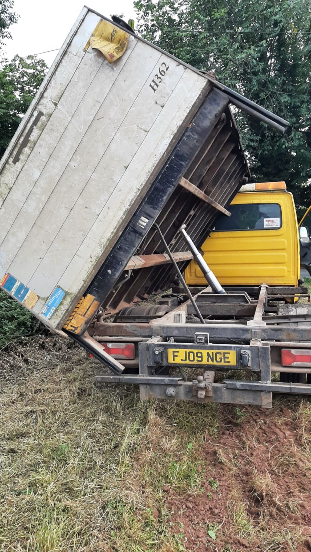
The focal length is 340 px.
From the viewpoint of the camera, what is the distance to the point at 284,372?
2654 mm

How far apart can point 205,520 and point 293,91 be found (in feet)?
39.2

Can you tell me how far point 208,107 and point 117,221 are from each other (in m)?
1.23

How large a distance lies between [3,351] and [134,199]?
3.65 m

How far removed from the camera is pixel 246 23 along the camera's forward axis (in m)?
10.3

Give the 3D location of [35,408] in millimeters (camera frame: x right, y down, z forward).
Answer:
(-1239, 1366, 3506)

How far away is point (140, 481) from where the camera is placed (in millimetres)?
2496

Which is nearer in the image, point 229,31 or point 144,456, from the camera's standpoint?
point 144,456

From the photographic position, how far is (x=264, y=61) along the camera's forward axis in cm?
1086

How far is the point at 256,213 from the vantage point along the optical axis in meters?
5.23

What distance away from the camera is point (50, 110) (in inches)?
109

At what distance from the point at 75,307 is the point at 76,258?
1.32 ft

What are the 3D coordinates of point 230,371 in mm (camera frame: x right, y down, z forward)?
(913, 1162, 4156)

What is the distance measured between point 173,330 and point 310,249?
5.83m

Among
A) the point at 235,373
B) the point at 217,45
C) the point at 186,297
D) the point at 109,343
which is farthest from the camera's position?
the point at 217,45

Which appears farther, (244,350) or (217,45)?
(217,45)

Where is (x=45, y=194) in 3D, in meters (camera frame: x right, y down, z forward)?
(-0.90, -0.67, 2.80)

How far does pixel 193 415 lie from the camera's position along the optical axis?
3205 millimetres

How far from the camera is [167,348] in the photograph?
9.12ft

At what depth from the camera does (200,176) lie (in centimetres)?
396

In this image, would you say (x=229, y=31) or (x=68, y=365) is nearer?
(x=68, y=365)

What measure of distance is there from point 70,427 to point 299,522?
1998mm

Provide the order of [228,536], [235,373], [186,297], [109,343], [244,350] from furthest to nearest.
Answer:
[186,297] → [235,373] → [109,343] → [244,350] → [228,536]
